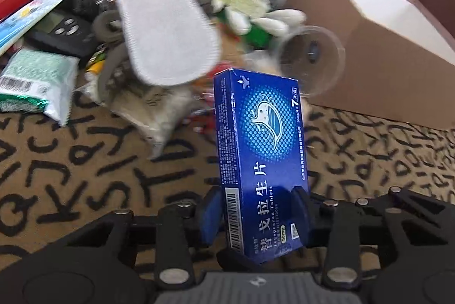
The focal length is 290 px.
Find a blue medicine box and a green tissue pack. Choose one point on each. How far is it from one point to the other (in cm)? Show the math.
Blue medicine box: pixel (261, 159), depth ≈ 14.3 cm
Green tissue pack: pixel (35, 82), depth ≈ 16.4 cm
Difference across the image ≈ 17.6 cm
Depth difference = 16.4 - 14.3 = 2.1 cm
Distance = √(difference across the image² + depth difference²) = √(17.6² + 2.1²) = 17.7 cm
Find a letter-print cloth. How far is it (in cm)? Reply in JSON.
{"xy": [69, 171], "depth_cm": 16.1}
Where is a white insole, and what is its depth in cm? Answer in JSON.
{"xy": [162, 17], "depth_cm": 18.2}
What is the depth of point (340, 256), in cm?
6.7
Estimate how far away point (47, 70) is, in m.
0.175
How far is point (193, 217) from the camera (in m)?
0.101
